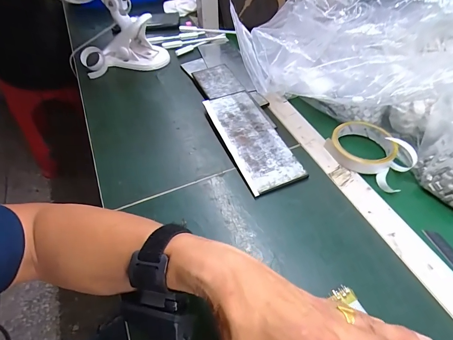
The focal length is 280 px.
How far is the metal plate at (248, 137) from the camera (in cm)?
44.0
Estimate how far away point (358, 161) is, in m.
0.41
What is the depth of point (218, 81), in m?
0.53
